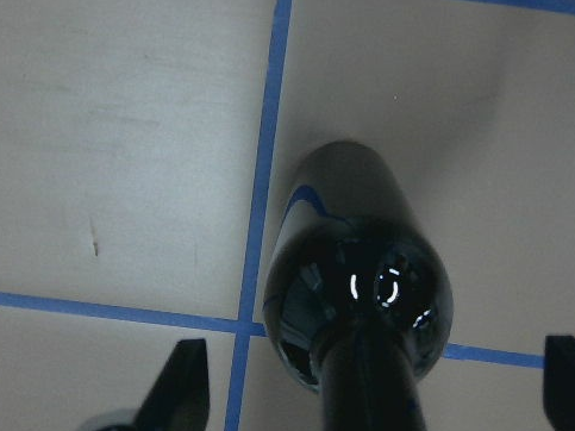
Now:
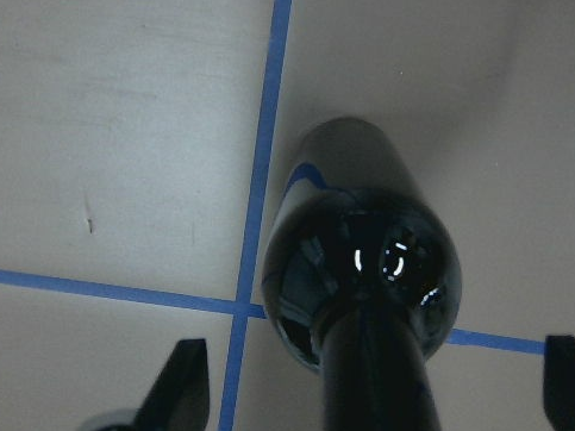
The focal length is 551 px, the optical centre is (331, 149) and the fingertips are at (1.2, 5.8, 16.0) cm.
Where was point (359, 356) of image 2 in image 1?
[356, 379]
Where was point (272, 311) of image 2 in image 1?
[273, 335]
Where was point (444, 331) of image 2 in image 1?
[438, 350]
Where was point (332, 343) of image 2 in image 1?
[330, 365]
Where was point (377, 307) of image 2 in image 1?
[372, 333]
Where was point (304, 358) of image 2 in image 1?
[303, 380]
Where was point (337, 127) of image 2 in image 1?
[334, 153]
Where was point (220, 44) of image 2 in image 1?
[220, 72]
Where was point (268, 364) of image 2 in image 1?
[270, 382]
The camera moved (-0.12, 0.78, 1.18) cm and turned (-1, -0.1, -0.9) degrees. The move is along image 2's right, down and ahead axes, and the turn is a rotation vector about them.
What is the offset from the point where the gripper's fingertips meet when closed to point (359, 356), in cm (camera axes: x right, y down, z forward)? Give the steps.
Match in image 1: (356, 379)
Lens distortion: small
Corrected for the turn = (356, 379) rotated by (1, 0.1, 0.9) degrees = (353, 368)
Shift in y = 368 − 356 = 12 px
Pixels from centre = 368 − 149 = 219 px
Depth = (focal length × move down − pixels from centre × move ahead) / shift = (551 × 0.78 − 219 × 1.18) / 12 = (429.78 − 258.42) / 12 = 171.36 / 12 = 14.3 cm
Right of the camera = (x − centre x) × depth / focal length = (359 − 331) × 14.3 / 551 = 0.7 cm
Down from the camera = (y − centre y) × depth / focal length = (356 − 149) × 14.3 / 551 = 5.4 cm
Offset = (right, down, depth) − fingertips = (0.7, 5.4, 14.3) − (1.2, 5.8, 16.0) = (-0.5, -0.4, -1.7) cm
Between the fingers? yes
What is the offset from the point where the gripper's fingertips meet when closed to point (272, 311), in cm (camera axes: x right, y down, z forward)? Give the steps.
Match in image 1: (273, 335)
Lens distortion: small
Corrected for the turn = (273, 335) rotated by (1, 0.1, 0.9) degrees = (271, 323)
Shift in y = 323 − 311 = 12 px
Pixels from centre = 323 − 149 = 174 px
Depth = (focal length × move down − pixels from centre × move ahead) / shift = (551 × 0.78 − 174 × 1.18) / 12 = (429.78 − 205.32) / 12 = 224.46 / 12 = 18.7 cm
Right of the camera = (x − centre x) × depth / focal length = (272 − 331) × 18.7 / 551 = -2.0 cm
Down from the camera = (y − centre y) × depth / focal length = (311 − 149) × 18.7 / 551 = 5.5 cm
Offset = (right, down, depth) − fingertips = (-2.0, 5.5, 18.7) − (1.2, 5.8, 16.0) = (-3.2, -0.3, 2.7) cm
Between the fingers? no
